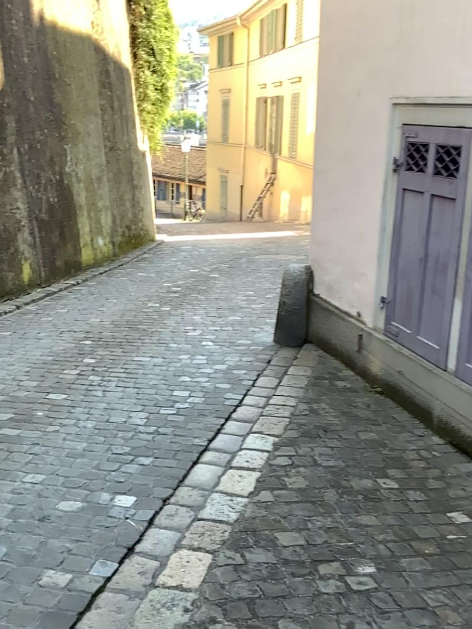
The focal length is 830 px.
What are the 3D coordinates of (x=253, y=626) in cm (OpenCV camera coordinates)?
(5, 90, 236)

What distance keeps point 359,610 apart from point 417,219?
7.71 feet

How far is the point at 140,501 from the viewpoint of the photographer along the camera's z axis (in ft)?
10.5

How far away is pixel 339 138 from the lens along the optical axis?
16.6ft

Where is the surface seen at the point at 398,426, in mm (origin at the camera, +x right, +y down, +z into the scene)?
(809, 562, 4148)

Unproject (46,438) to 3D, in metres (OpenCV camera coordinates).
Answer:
(-0.89, 0.58, 3.87)

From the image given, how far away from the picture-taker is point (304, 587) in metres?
2.60

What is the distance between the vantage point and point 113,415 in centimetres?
424

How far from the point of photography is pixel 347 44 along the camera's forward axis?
4856mm

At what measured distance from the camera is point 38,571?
266cm

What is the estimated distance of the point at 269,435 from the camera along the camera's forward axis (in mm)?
3940

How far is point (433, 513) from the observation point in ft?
10.6

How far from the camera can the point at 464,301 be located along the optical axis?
3892 mm
